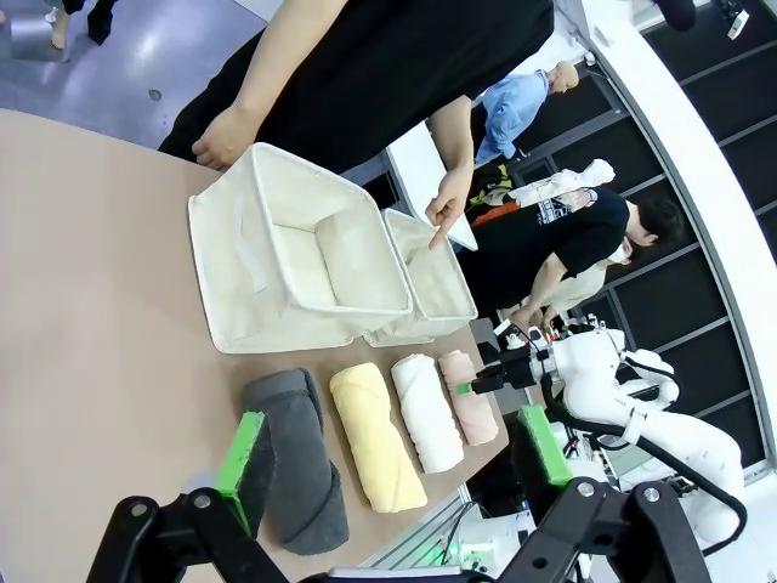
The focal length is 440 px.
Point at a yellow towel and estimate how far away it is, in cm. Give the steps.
Location: (392, 486)
Opposite edges: (351, 449), (398, 432)
Span in pixels = √((398 - 351)² + (449 - 432)²) = 50 px
True span ≈ 7.0 cm
Distance = focal length · true span / span in pixels = 440 · 7.0 / 50 = 61.6 cm
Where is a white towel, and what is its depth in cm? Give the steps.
Location: (427, 415)
Opposite edges: (407, 358), (446, 469)
Span in pixels = √((446 - 407)² + (469 - 358)²) = 118 px
True span ≈ 21.1 cm
Distance = focal length · true span / span in pixels = 440 · 21.1 / 118 = 78.7 cm
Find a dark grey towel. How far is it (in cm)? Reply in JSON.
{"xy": [306, 507], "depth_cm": 41.9}
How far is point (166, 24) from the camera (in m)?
1.773
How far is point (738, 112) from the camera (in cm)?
365.1
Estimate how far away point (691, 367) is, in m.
3.696
